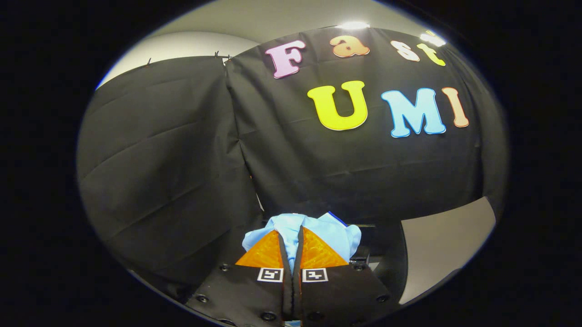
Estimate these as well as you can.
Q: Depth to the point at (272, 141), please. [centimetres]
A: Estimated at 87.1 centimetres.
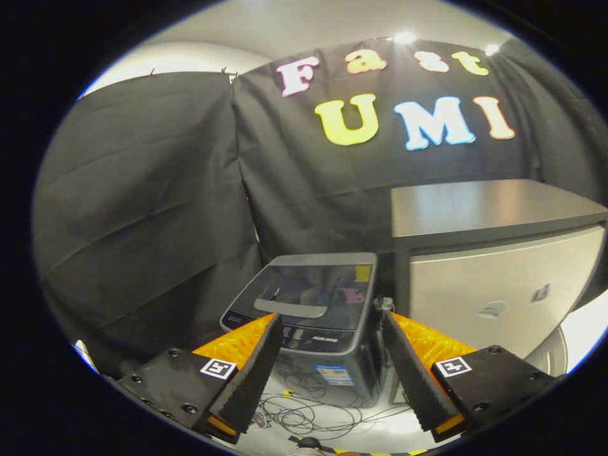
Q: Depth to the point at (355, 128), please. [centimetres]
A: Estimated at 55.7 centimetres.
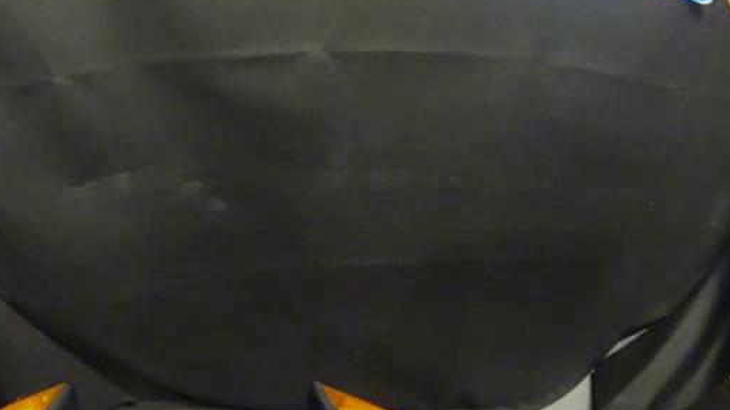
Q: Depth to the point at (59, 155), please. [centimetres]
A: Estimated at 48.2 centimetres.
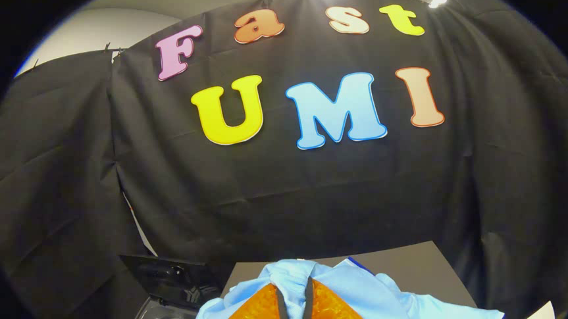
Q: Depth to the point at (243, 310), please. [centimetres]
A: Estimated at 8.2 centimetres.
